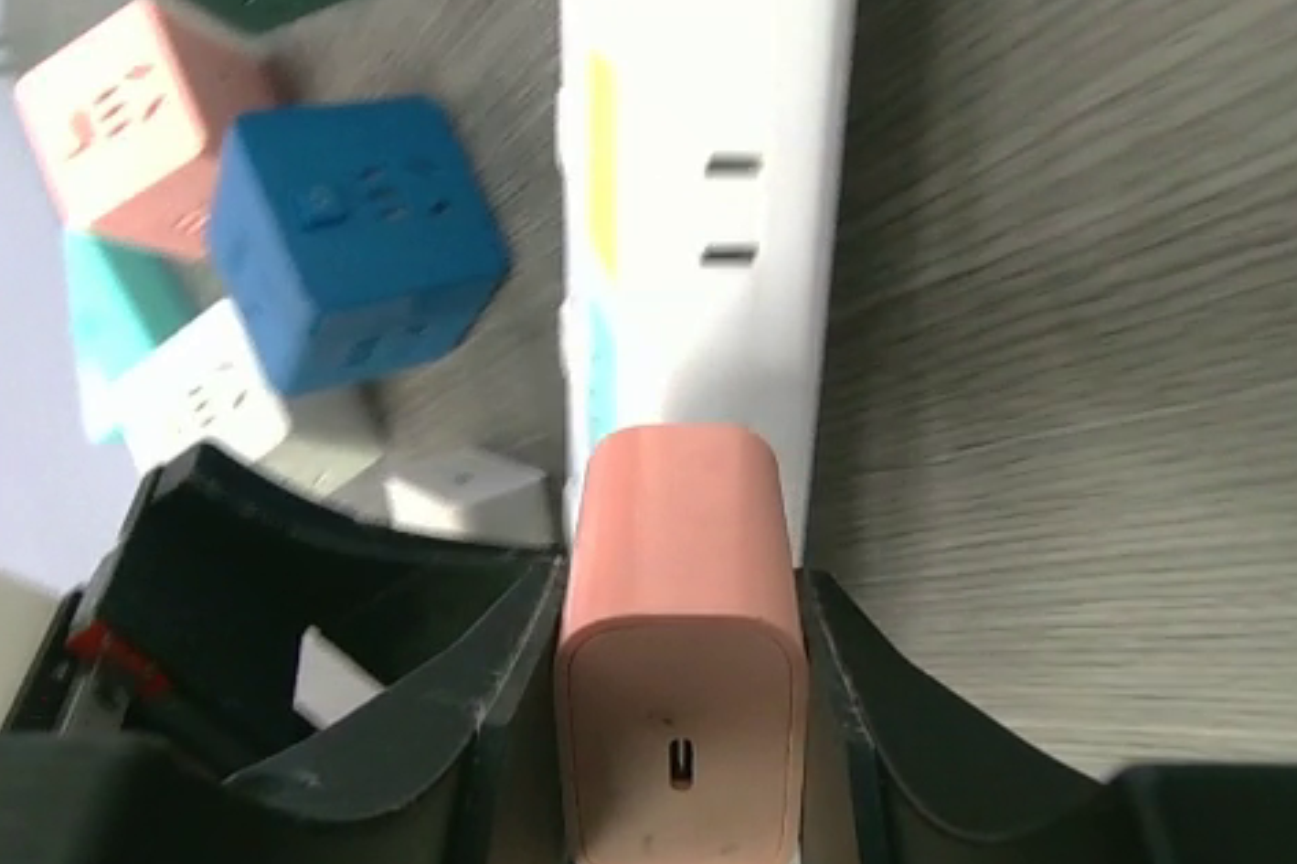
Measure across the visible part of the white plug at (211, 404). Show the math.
Physical span ~ 8.1 cm
Edges: (146, 357), (333, 491)
Span in pixels = sqrt((333 - 146)**2 + (491 - 357)**2) = 230 px
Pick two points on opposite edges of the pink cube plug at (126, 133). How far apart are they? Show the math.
Physical span ~ 7.7 cm
Edges: (82, 229), (179, 20)
Span in pixels = sqrt((179 - 82)**2 + (229 - 20)**2) = 230 px
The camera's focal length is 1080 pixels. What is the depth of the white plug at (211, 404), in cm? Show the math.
Depth = focal length * physical span / span in pixels = 1080 * 8.1 / 230 = 38.0 cm
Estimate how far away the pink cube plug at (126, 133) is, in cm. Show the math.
Depth = focal length * physical span / span in pixels = 1080 * 7.7 / 230 = 36.2 cm
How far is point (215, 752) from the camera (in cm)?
21.5
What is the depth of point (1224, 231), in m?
0.148
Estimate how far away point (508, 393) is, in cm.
32.5
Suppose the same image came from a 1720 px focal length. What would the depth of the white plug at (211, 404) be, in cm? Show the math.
Depth = focal length * physical span / span in pixels = 1720 * 8.1 / 230 = 60.6 cm
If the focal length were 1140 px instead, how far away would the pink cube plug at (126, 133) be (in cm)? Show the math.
Depth = focal length * physical span / span in pixels = 1140 * 7.7 / 230 = 38.2 cm
